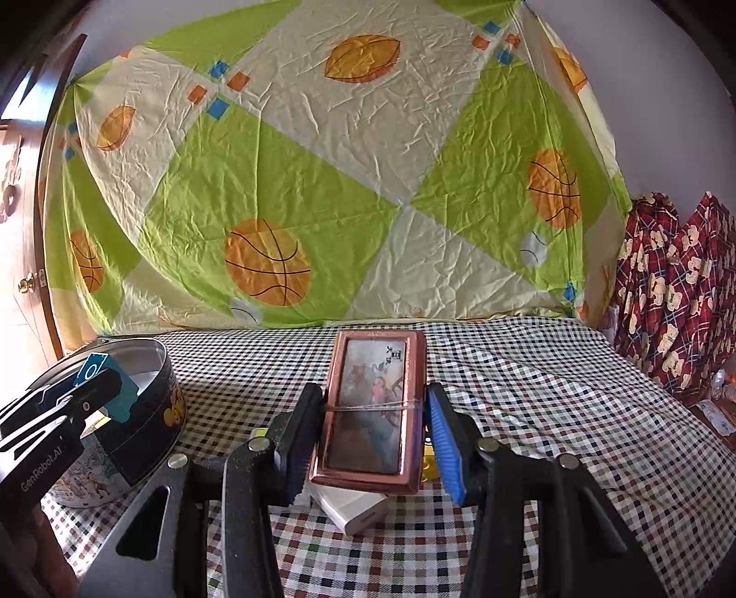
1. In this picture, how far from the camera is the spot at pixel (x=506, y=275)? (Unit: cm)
47.4 cm
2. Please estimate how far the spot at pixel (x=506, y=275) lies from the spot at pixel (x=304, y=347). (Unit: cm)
37.6 cm
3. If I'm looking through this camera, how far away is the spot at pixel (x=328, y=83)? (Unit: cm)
35.8 cm
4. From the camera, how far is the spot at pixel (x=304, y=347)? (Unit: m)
0.437 m
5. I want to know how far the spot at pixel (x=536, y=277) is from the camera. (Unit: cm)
47.2 cm
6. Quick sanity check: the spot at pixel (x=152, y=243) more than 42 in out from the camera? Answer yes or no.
No
